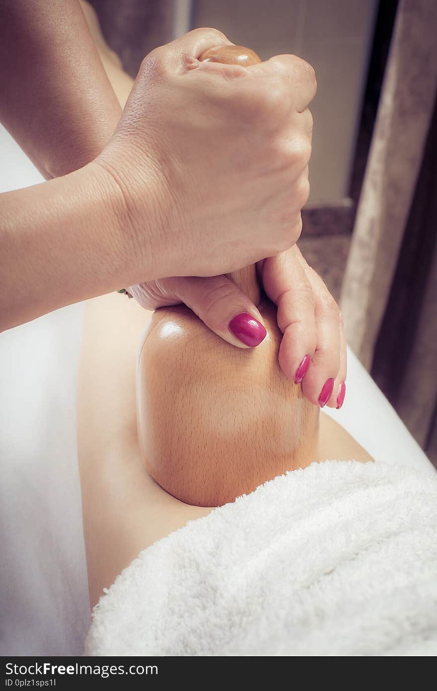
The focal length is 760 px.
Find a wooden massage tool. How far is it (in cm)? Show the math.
Pixel: (220, 398)
Endpoints: (216, 49), (220, 505)
Apparent size = sqrt((220 - 216)^2 + (505 - 49)^2) = 456 px
Actual size ≈ 18.0 cm
Distance = focal length * actual size / apparent size = 760 * 18.0 / 456 = 30.0 cm
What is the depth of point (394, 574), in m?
0.260
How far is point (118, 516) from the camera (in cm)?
32.1
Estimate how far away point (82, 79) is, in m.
0.341
